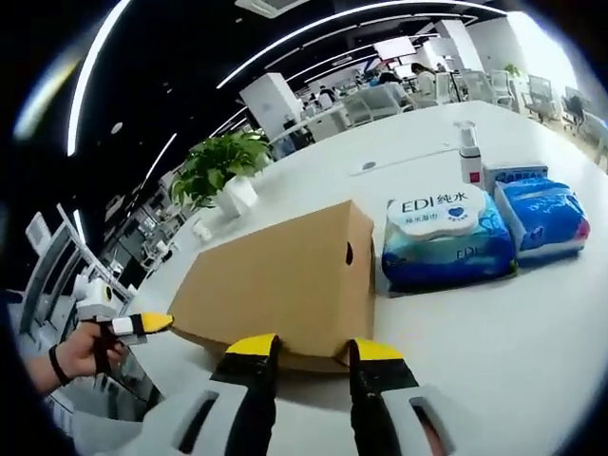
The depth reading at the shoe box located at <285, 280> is 148 mm.
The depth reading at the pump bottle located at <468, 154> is 168 mm.
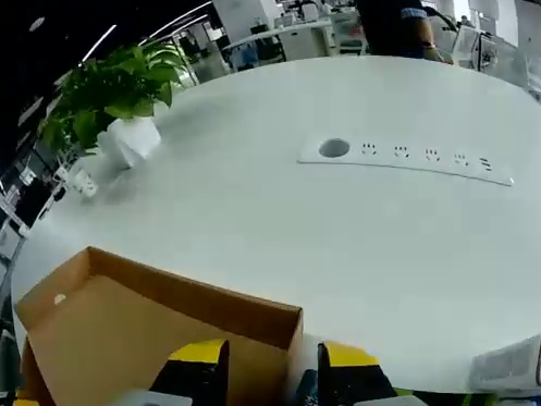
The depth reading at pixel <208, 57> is 4613 mm.
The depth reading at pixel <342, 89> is 432 mm.
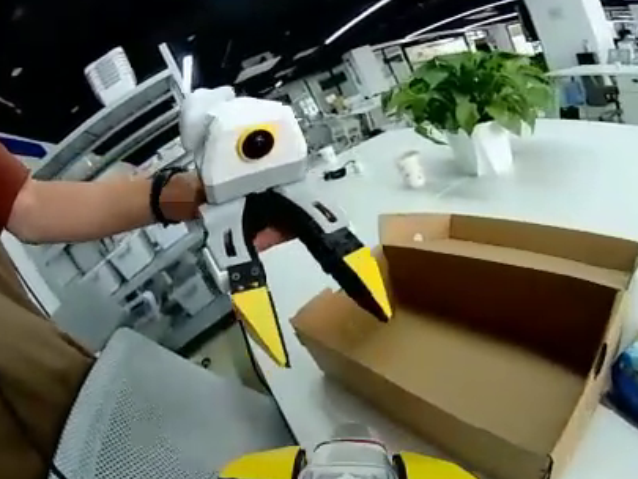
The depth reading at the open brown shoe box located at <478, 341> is 309 mm.
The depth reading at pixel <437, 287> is 361 mm.
